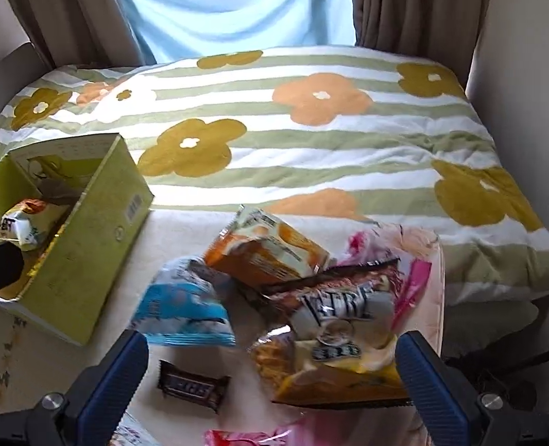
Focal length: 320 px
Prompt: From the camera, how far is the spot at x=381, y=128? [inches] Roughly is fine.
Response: 30 in or so.

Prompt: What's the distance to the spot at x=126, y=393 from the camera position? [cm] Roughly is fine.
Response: Somewhere near 8 cm.

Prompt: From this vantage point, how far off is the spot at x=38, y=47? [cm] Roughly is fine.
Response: The camera is 110 cm from the spot at x=38, y=47.

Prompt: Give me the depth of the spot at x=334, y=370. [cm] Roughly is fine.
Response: Its depth is about 20 cm.

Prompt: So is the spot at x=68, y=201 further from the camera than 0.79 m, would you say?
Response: no

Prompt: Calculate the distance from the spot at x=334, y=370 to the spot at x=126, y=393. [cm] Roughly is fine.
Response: Around 15 cm, point to point.

